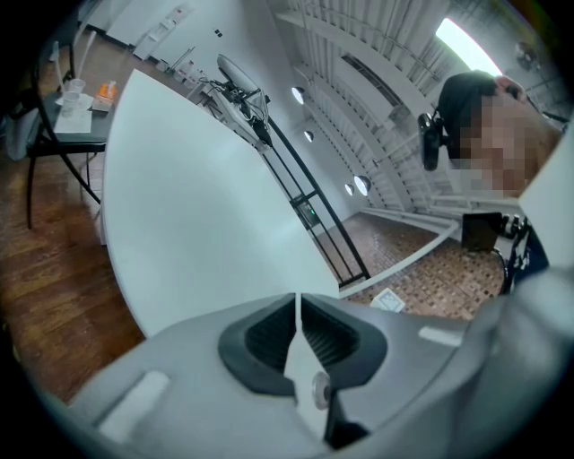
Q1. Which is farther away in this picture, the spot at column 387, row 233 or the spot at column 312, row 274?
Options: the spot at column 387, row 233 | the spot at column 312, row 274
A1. the spot at column 387, row 233

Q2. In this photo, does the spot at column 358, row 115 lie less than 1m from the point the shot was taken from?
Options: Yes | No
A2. No

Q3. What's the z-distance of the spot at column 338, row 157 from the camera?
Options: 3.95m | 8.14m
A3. 3.95m

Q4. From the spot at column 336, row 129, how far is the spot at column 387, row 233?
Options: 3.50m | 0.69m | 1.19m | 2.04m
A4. 3.50m

